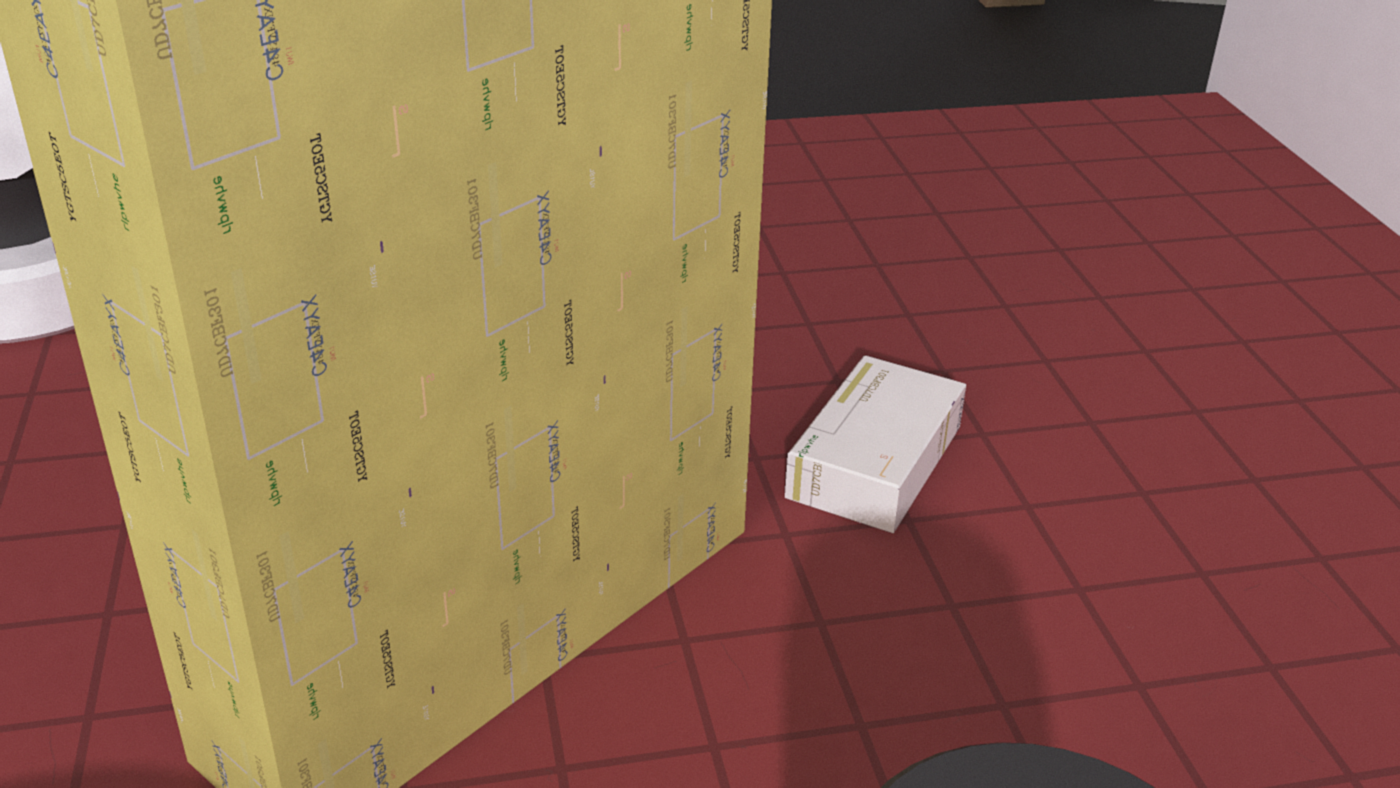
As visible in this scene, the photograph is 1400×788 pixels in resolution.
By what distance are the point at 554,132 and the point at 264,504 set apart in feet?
0.385

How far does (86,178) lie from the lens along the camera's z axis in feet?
1.008

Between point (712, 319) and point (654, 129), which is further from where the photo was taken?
point (712, 319)

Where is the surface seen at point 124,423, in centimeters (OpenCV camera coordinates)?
(-14.1, 0.7, 35.2)

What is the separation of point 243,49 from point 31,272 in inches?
14.69

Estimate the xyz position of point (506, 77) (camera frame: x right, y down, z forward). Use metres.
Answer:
(-0.047, -0.077, 0.349)

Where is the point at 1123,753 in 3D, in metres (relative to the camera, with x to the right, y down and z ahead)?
(0.131, 0.111, 0.447)

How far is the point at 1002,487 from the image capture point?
556 millimetres

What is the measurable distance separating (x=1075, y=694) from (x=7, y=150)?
46.5 cm

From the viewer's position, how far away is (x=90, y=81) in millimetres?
287

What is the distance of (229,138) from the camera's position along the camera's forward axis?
0.296 metres

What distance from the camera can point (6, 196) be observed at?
0.611m

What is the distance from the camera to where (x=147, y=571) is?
387mm

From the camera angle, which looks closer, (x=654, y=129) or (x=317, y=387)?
(x=317, y=387)

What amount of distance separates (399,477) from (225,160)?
0.107 metres

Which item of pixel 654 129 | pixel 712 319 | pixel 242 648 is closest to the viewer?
pixel 242 648

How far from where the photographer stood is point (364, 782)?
415 mm

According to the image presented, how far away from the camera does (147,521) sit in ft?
1.216

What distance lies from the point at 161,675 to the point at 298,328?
0.190m

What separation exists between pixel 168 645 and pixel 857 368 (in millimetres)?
290

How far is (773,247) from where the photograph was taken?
2.336ft

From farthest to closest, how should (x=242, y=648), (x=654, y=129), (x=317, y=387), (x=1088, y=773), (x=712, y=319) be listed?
1. (x=712, y=319)
2. (x=654, y=129)
3. (x=242, y=648)
4. (x=317, y=387)
5. (x=1088, y=773)

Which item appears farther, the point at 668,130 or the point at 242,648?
the point at 668,130
